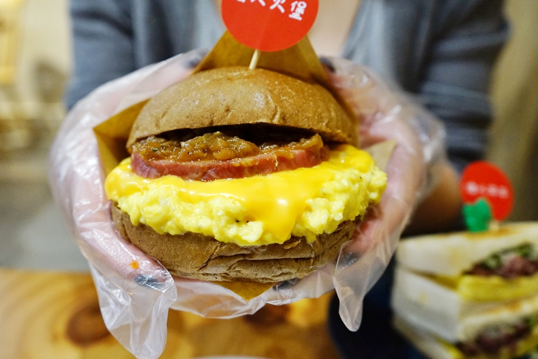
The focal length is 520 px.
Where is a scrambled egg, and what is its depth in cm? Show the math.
Pixel: (253, 200)
Edge pixels: (120, 207), (382, 192)
Span in the image = sqrt((382 - 120)^2 + (207 - 192)^2) = 262 px
Real span ≈ 11.0 cm
Depth = focal length * real span / span in the image = 520 * 11.0 / 262 = 21.8 cm
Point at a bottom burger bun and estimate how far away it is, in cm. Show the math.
Pixel: (232, 254)
Edge pixels: (119, 232), (336, 256)
Span in the image = sqrt((336 - 119)^2 + (256 - 232)^2) = 218 px
Real span ≈ 9.4 cm
Depth = focal length * real span / span in the image = 520 * 9.4 / 218 = 22.4 cm
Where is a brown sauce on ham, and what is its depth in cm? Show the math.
Pixel: (224, 156)
Edge pixels: (133, 159), (327, 154)
Span in the image = sqrt((327 - 133)^2 + (159 - 154)^2) = 194 px
Real span ≈ 8.6 cm
Depth = focal length * real span / span in the image = 520 * 8.6 / 194 = 23.1 cm
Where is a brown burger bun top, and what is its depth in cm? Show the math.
Pixel: (243, 105)
Edge pixels: (147, 103), (349, 115)
Span in the image = sqrt((349 - 147)^2 + (115 - 103)^2) = 202 px
Real span ≈ 9.2 cm
Depth = focal length * real span / span in the image = 520 * 9.2 / 202 = 23.7 cm
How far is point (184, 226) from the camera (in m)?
0.215
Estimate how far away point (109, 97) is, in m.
0.295
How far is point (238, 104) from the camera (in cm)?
23.0
